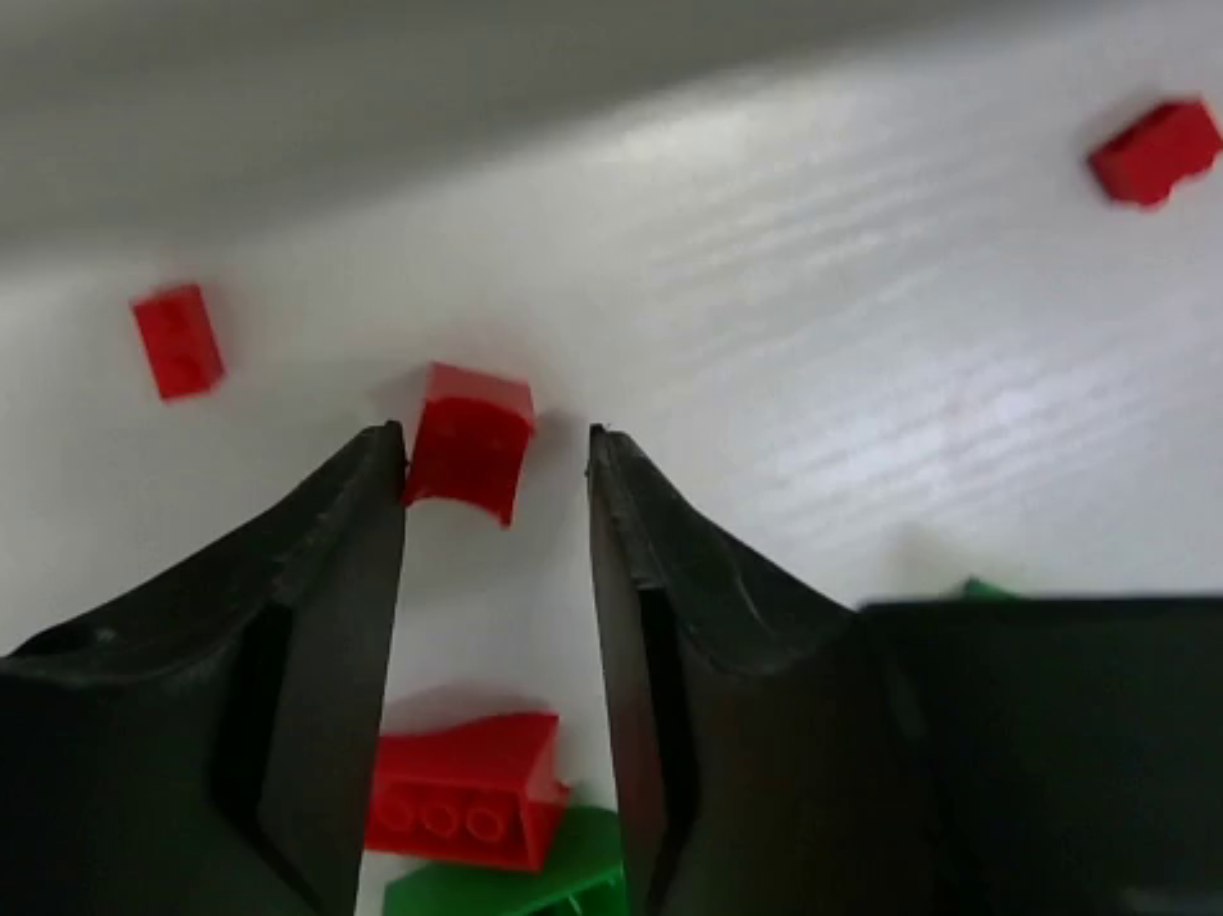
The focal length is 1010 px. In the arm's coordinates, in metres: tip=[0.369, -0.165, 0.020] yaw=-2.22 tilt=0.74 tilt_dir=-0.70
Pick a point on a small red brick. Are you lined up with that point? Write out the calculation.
Small red brick: pixel (470, 437)
Going straight down, the gripper lands at: (492, 452)
Gap right in the picture ≈ -0.003 m
Gap up in the picture ≈ 0.003 m
Picture right, in the arm's axes = (cos(yaw), sin(yaw)) = (cos(-2.22), sin(-2.22)) = (-0.605, -0.797)
Picture up, in the arm's axes = (-sin(yaw), cos(yaw)) = (0.797, -0.605)
Move = gap right * picture right + gap up * picture up = -0.003 * (-0.605, -0.797) + 0.003 * (0.797, -0.605) = (0.004, 0.001) m
New position = tip + move = (0.369, -0.165) + (0.004, 0.001) = (0.373, -0.164) m
Distance to move = sqrt(0.004^2 + 0.001^2) = 0.004 m
Lined up (within 0.02 m)? 0.004 < 0.02, so yes
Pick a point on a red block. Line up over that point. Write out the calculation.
Red block: pixel (467, 788)
Going straight down, the gripper lands at: (492, 452)
Gap right in the picture ≈ -0.004 m
Gap up in the picture ≈ -0.057 m
Picture right, in the arm's axes = (cos(yaw), sin(yaw)) = (cos(-2.22), sin(-2.22)) = (-0.605, -0.797)
Picture up, in the arm's axes = (-sin(yaw), cos(yaw)) = (0.797, -0.605)
Move = gap right * picture right + gap up * picture up = -0.004 * (-0.605, -0.797) + (-0.057) * (0.797, -0.605) = (-0.043, 0.038) m
New position = tip + move = (0.369, -0.165) + (-0.043, 0.038) = (0.326, -0.127) m
Distance to move = sqrt((-0.043)^2 + 0.038^2) = 0.057 m
Already lined up (within 0.02 m)? 0.057 >= 0.02, so no
